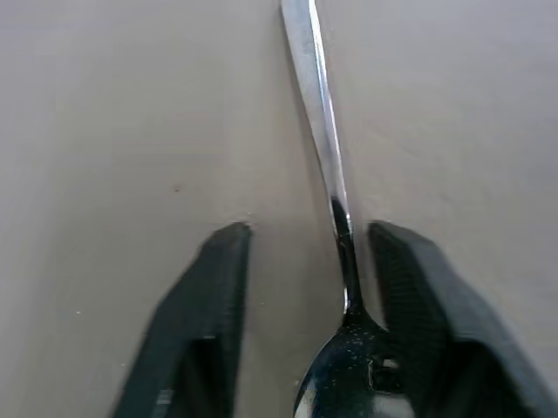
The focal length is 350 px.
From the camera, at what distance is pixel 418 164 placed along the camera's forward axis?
0.347 feet

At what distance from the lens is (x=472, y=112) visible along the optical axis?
110 mm

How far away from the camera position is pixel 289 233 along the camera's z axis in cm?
10.3

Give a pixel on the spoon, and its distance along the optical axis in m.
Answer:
(323,131), 0.110 m

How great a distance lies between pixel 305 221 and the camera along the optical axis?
0.105 meters

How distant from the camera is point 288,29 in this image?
0.121 m

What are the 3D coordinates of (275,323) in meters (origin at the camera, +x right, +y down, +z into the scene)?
(-0.001, 0.033, 0.099)

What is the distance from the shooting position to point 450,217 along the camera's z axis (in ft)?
0.325

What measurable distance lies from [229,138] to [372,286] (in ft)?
0.210

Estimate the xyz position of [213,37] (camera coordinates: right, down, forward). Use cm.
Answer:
(-2.4, -6.0, 12.3)

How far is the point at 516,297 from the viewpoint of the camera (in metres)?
0.090

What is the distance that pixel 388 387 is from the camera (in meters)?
0.083

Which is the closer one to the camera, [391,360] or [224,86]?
[391,360]

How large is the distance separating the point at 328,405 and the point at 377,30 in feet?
0.381

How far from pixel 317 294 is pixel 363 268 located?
16 millimetres

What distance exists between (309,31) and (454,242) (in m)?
0.083
